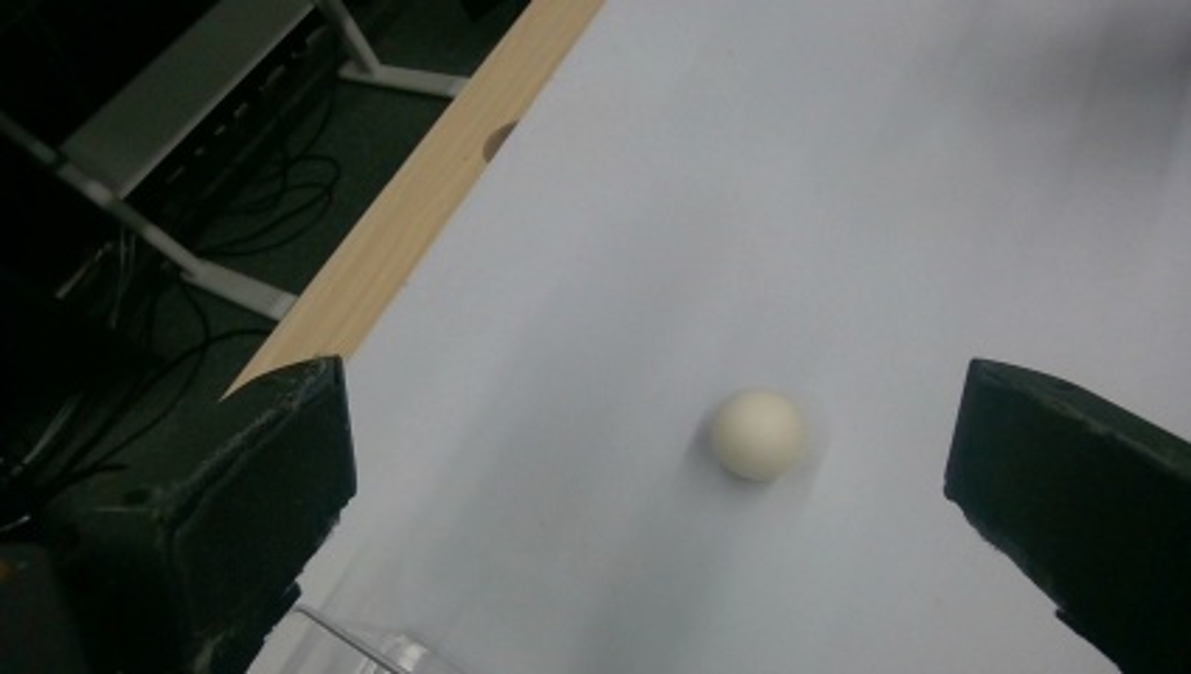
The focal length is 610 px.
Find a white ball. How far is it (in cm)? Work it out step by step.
Position in the image: (759, 433)
Edge pixels: (712, 435), (801, 435)
Size in the image = 801 - 712 = 89 px
Actual size ≈ 3.8 cm
Depth = focal length · actual size / size in the image = 610 · 3.8 / 89 = 26.0 cm
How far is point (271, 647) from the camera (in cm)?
30.0
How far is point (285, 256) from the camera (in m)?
1.520
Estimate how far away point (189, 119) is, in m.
1.443
